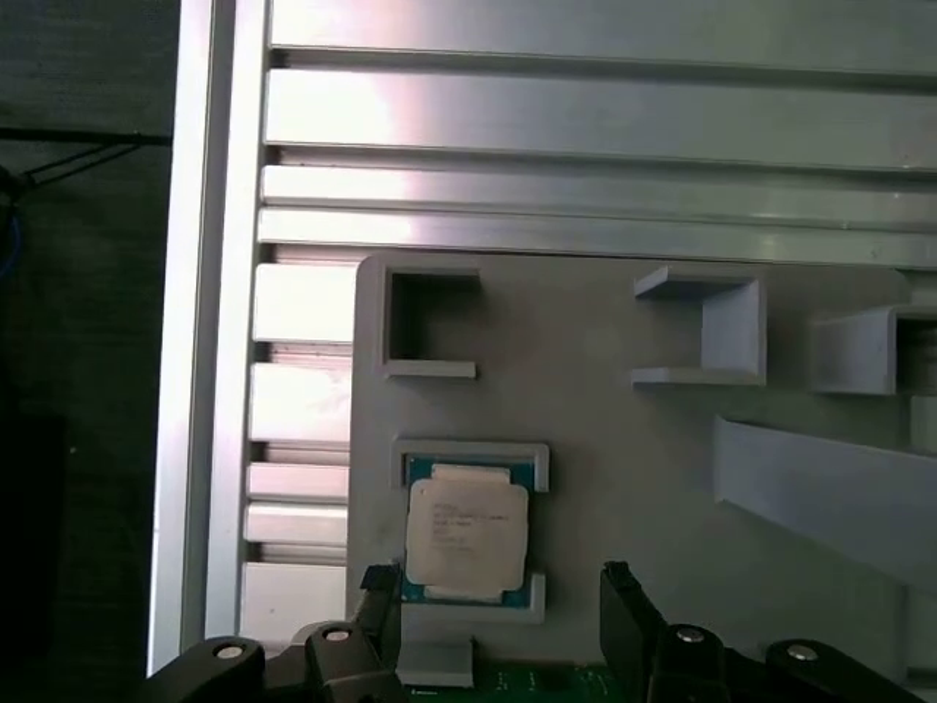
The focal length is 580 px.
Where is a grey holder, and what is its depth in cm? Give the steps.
Pixel: (880, 350)
Endpoints: (874, 309), (874, 394)
Size in pixels = 394 - 309 = 85 px
Actual size ≈ 2.8 cm
Depth = focal length * actual size / size in pixels = 580 * 2.8 / 85 = 19.1 cm
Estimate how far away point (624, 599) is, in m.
0.122
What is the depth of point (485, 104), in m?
0.235
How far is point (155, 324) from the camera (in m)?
1.088
